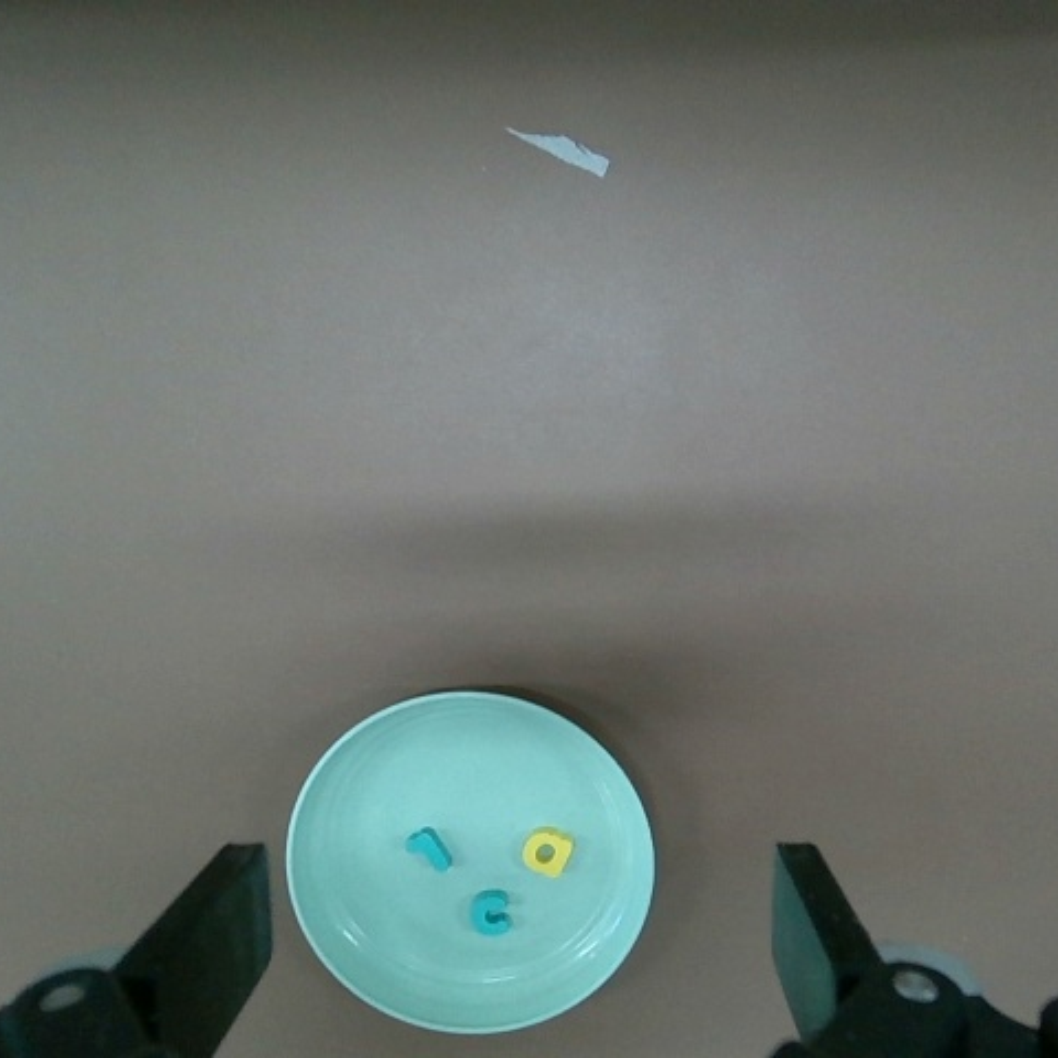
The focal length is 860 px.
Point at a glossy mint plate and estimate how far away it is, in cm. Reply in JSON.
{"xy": [474, 937], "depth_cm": 48.4}
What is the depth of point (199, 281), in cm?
44.0
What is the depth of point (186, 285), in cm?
44.0
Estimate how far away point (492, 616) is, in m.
0.464
